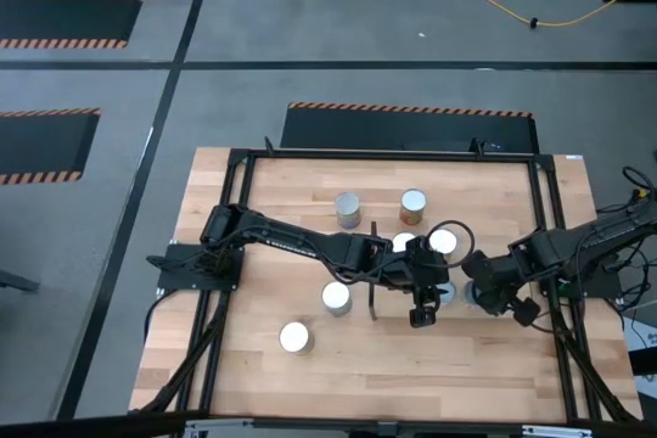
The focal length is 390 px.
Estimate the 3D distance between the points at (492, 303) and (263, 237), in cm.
47.1
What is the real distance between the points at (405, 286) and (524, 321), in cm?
28.3
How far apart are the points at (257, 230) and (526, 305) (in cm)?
57.4
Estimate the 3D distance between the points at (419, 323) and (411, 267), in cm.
15.1
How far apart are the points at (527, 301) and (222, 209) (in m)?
0.65
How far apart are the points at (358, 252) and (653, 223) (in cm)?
50.9
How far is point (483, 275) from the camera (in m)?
0.74
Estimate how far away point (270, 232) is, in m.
0.66
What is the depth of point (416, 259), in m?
0.65
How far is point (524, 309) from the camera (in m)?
0.83
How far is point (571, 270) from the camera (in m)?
0.91
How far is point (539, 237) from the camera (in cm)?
71.1
